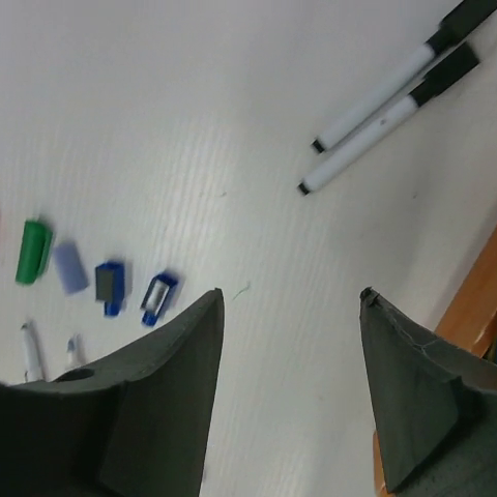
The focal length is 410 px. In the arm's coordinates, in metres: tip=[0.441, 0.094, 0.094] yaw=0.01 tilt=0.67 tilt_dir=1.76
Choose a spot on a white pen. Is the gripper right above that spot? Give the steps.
White pen: at (461, 61)
Spot straight below the gripper: (312, 246)
Error right in the image ≈ 0.069 m
Error up in the image ≈ 0.093 m
Image right, in the arm's axes = (cos(yaw), sin(yaw)) = (cos(0.01), sin(0.01)) = (1.000, 0.010)
Image up, in the arm's axes = (-sin(yaw), cos(yaw)) = (-0.010, 1.000)
Move = error right · image right + error up · image up = 0.069 · (1.000, 0.010) + 0.093 · (-0.010, 1.000) = (0.068, 0.094) m
New position = tip + move = (0.441, 0.094) + (0.068, 0.094) = (0.509, 0.188) m
Distance to move = √(0.068² + 0.094²) = 0.116 m
Lined up (within 0.02 m)? 0.116 ≥ 0.02, so no
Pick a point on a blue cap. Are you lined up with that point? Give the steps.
Blue cap: at (65, 254)
Spot straight below the gripper: (312, 246)
Error right in the image ≈ -0.152 m
Error up in the image ≈ -0.008 m
Image right, in the arm's axes = (cos(yaw), sin(yaw)) = (cos(0.01), sin(0.01)) = (1.000, 0.010)
Image up, in the arm's axes = (-sin(yaw), cos(yaw)) = (-0.010, 1.000)
Move = error right · image right + error up · image up = -0.152 · (1.000, 0.010) + (-0.008) · (-0.010, 1.000) = (-0.152, -0.010) m
New position = tip + move = (0.441, 0.094) + (-0.152, -0.010) = (0.289, 0.084) m
Distance to move = √((-0.152)² + (-0.010)²) = 0.152 m
Lined up (within 0.02 m)? 0.152 ≥ 0.02, so no
